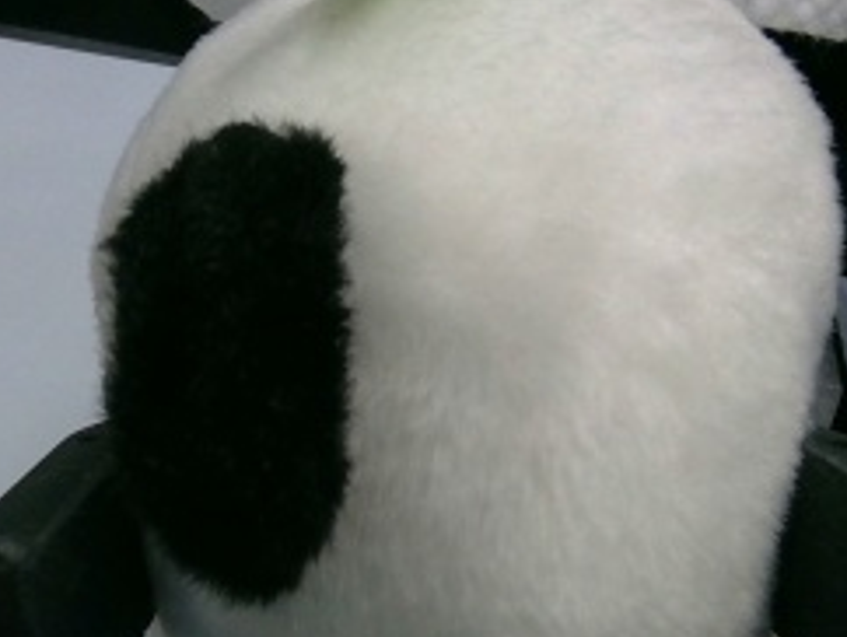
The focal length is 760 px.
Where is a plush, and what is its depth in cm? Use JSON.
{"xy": [519, 421], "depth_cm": 7.9}
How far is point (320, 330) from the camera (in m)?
0.069
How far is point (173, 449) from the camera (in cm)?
7.3
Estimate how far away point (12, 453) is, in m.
0.281
